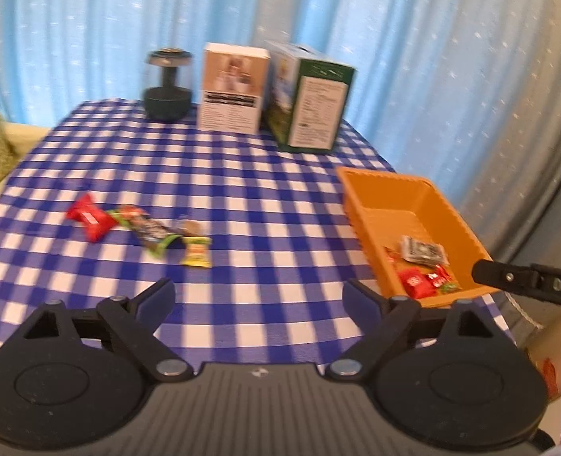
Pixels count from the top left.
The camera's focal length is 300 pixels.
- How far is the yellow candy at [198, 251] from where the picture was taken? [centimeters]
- 36.0 centimeters
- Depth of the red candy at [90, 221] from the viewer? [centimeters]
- 33.1 centimeters
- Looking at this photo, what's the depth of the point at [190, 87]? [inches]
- 24.7 inches
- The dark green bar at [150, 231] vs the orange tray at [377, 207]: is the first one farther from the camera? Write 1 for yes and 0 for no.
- 0
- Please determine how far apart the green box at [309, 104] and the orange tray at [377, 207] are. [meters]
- 0.239 meters
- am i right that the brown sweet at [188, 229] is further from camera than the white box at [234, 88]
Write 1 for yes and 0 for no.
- 0
